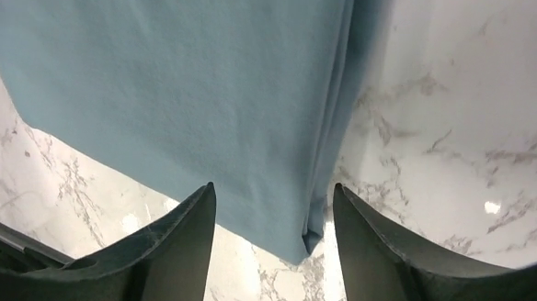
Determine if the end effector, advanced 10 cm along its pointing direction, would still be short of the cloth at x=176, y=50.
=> No
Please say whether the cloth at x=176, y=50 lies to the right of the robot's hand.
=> No
